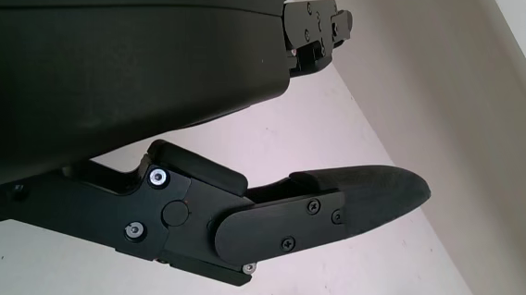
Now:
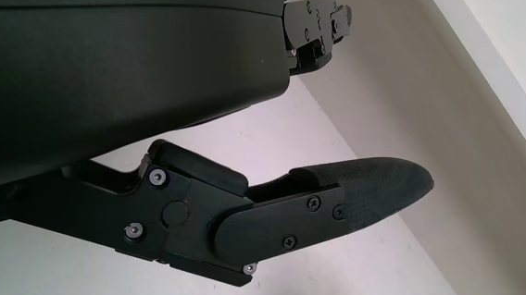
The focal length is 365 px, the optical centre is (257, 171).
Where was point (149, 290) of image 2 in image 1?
out of view
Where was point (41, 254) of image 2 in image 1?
[52, 269]
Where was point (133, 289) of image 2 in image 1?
out of view
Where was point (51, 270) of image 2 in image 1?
[61, 286]
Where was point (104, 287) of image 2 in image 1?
out of view
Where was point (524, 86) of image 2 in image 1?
out of view
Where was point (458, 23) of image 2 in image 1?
[518, 26]
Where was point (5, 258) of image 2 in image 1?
[15, 274]
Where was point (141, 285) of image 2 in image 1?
out of view
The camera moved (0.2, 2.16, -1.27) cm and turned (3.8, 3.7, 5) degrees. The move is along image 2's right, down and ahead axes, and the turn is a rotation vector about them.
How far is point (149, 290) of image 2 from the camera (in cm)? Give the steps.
In image 1: out of view, so can't triangulate
Estimated depth ≈ 17.6 cm
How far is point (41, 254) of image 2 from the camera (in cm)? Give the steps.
In image 1: (52, 269)
Lens distortion: small
Without the rotation = (52, 269) rotated by (-3.8, -3.7, -5) degrees = (26, 320)
Shift in y = 320 - 254 = 66 px
Pixels from centre = 320 - 171 = 149 px
Depth = (focal length * move down - pixels from centre * move ahead) / shift = (365 * 2.16 - 149 * (-1.27)) / 66 = (788.4 - (-189.23)) / 66 = 977.63 / 66 = 14.8 cm
